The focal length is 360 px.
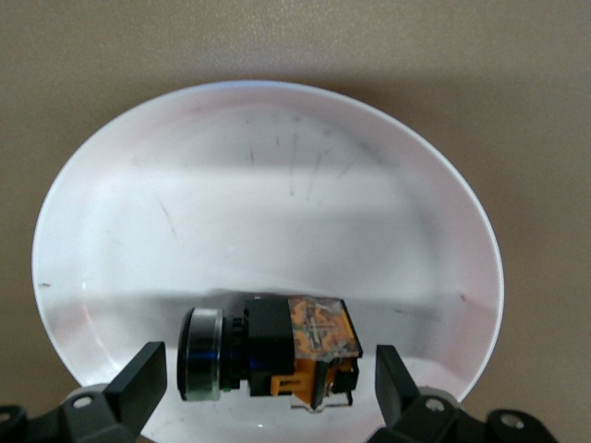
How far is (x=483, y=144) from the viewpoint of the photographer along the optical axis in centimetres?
13.0

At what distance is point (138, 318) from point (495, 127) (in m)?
0.170

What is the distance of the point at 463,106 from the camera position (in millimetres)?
126

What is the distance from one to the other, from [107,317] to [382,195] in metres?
0.135

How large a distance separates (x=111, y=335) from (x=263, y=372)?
0.278 feet

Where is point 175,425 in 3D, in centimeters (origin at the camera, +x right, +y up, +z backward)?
(-6.2, -10.4, -18.1)

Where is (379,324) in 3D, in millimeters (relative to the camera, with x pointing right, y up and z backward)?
(37, -46, -161)

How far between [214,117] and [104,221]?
65mm

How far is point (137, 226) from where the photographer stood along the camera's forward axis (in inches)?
5.83

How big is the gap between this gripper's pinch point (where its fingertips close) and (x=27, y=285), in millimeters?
120

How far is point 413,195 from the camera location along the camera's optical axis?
13.4cm

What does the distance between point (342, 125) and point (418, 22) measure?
4.1 centimetres

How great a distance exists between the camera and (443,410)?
0.335 ft

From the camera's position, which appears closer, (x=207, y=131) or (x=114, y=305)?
(x=207, y=131)

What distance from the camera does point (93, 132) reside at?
13.6 centimetres

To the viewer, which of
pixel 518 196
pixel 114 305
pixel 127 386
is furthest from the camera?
pixel 114 305

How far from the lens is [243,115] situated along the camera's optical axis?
0.412 feet

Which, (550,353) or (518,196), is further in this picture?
(550,353)

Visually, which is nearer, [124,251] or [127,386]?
[127,386]

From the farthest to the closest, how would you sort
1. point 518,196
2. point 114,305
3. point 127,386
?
point 114,305 > point 518,196 > point 127,386

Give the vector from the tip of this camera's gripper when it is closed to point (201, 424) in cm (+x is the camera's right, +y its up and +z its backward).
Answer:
(-3.9, -4.5, -2.1)

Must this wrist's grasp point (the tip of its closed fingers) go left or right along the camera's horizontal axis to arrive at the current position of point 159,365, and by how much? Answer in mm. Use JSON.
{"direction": "left", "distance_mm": 45}

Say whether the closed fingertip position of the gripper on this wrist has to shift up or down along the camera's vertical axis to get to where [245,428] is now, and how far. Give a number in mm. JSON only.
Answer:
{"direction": "down", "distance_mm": 48}

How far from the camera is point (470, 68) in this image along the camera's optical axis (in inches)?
4.75

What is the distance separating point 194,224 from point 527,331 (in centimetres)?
15.6

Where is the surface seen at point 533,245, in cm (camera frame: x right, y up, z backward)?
(9.7, -0.9, -14.5)

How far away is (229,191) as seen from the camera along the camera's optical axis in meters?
0.140
